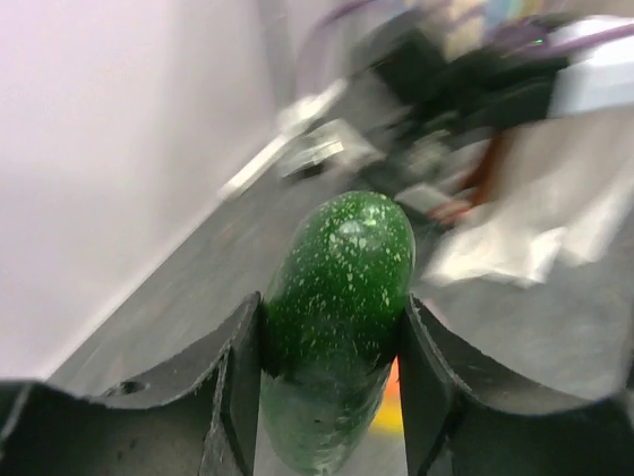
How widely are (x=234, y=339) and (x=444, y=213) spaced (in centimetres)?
30.5

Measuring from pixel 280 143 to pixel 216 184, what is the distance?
0.156 metres

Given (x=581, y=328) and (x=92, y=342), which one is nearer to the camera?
(x=581, y=328)

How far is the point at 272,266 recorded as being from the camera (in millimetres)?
734

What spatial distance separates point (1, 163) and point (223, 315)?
0.342 m

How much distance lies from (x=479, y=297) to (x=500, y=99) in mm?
389

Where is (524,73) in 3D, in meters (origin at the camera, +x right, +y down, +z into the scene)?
(0.163, -0.130, 0.341)

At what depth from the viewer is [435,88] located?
0.371 meters

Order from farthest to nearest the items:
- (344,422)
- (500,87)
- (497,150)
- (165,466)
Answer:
(497,150), (500,87), (344,422), (165,466)

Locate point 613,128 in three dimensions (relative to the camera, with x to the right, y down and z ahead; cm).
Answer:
(31.5, -11.6, 45.5)

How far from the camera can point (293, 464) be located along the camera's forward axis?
0.149 m

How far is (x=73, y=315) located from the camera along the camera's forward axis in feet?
2.201

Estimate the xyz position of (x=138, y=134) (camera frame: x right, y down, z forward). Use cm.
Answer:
(-24.7, -14.4, 62.9)

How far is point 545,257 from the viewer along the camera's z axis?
2.204 ft

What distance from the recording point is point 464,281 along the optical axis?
689mm

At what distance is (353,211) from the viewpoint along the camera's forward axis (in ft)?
0.362

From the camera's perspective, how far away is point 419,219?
382 millimetres

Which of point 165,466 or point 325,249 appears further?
point 325,249

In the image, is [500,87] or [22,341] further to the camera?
[22,341]

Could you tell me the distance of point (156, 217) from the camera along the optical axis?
0.728 metres

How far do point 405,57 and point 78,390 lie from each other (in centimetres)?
61.4

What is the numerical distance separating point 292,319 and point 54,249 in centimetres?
58.9

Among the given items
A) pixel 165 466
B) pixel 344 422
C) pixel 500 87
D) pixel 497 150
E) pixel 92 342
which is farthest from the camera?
pixel 92 342
